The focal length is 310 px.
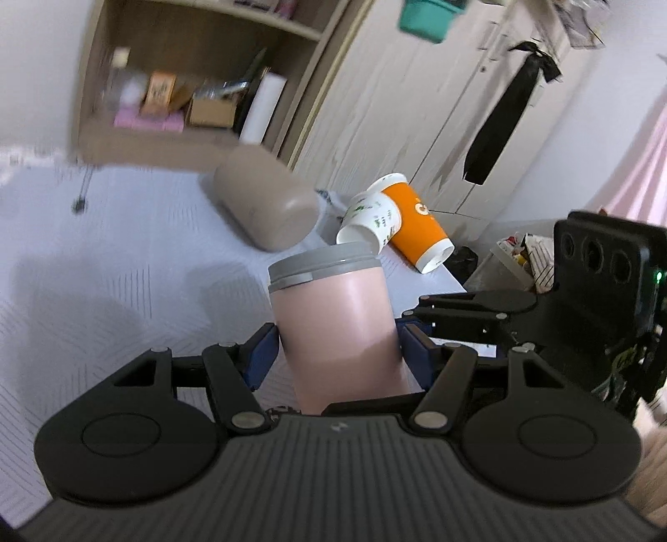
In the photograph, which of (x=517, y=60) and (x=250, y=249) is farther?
(x=517, y=60)

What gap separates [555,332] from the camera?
142mm

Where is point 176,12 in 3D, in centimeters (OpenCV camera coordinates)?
(-41.4, -63.3, 53.5)

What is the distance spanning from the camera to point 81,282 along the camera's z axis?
18.1cm

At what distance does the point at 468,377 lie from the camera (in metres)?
0.076

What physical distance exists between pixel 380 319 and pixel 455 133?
2.848 ft

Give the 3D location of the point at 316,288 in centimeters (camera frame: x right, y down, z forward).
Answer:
(-0.9, 1.4, 13.8)

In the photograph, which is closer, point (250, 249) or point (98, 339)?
point (98, 339)

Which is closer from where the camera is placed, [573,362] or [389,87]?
[573,362]

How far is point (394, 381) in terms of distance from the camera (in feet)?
0.453

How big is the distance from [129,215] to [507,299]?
0.336 m

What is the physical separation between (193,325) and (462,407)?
204mm

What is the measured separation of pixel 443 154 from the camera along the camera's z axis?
2.894 feet

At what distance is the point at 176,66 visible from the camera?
0.649 meters

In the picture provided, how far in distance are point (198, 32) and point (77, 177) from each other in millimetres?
628

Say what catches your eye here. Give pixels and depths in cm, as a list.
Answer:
- tan bottle [266,204]: 27.8 cm
- grey lid [325,262]: 14.2 cm
- white floral paper cup [370,216]: 35.6 cm
- orange paper cup [421,224]: 40.8 cm

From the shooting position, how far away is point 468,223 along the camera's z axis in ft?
4.302

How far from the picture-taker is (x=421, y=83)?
0.659 metres
